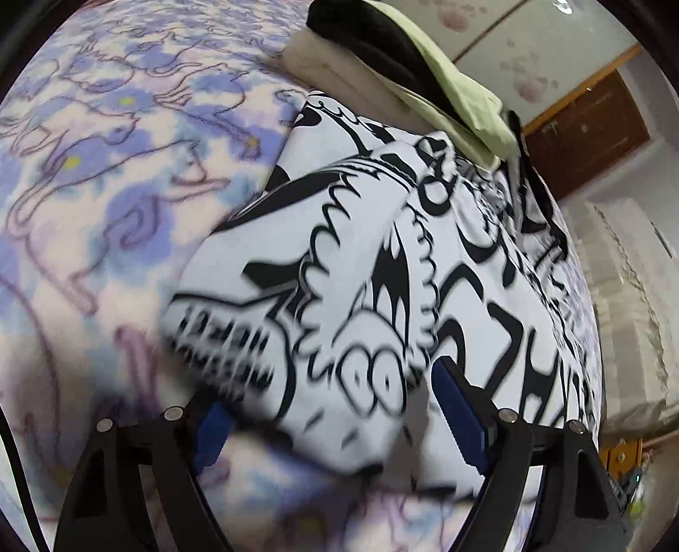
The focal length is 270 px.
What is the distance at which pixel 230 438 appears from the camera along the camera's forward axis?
0.259ft

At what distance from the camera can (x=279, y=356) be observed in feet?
0.265

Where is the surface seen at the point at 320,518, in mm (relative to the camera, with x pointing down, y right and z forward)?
(99, -8, 77)

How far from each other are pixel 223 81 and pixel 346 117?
11.1 cm

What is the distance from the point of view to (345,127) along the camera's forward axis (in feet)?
0.582

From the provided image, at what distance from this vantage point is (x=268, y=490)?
0.245 ft

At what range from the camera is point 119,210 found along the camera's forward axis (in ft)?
0.299

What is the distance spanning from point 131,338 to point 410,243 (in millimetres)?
144

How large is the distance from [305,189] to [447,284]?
0.332 feet

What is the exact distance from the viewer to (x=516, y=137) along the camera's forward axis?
271 mm

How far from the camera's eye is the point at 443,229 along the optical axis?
0.175 metres

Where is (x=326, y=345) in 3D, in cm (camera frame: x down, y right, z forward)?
(2.4, -0.5, 9.3)

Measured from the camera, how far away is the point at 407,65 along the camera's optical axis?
0.193 meters

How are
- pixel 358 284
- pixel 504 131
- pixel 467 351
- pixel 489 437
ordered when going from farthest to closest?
1. pixel 504 131
2. pixel 467 351
3. pixel 358 284
4. pixel 489 437

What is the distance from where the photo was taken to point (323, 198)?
0.108m

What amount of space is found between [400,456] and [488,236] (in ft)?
0.661

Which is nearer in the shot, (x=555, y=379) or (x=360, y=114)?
(x=555, y=379)

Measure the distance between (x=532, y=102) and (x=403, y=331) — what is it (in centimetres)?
216.4

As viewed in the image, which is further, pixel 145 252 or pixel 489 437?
pixel 145 252

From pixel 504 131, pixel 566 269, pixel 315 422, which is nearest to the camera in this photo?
pixel 315 422

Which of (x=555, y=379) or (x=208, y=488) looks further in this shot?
(x=555, y=379)

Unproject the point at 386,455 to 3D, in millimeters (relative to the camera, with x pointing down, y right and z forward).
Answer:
(74, 20, 93)

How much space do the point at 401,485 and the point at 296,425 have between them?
6.6cm
